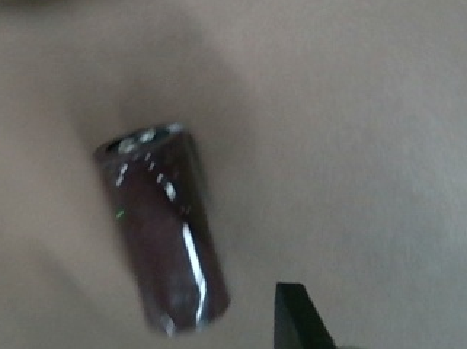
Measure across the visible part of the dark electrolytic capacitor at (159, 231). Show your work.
Real size ≈ 2.7 cm
Edge pixels: (125, 243), (205, 217)
Size in the image = sqrt((205 - 125)^2 + (243 - 217)^2) = 84 px
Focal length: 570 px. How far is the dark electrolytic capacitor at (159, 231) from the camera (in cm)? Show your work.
Distance = focal length * real size / size in the image = 570 * 2.7 / 84 = 18.3 cm
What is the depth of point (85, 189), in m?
0.20
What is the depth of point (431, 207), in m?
0.19
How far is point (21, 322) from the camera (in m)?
0.21
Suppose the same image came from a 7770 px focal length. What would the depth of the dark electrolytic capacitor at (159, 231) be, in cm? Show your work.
Distance = focal length * real size / size in the image = 7770 * 2.7 / 84 = 249.8 cm
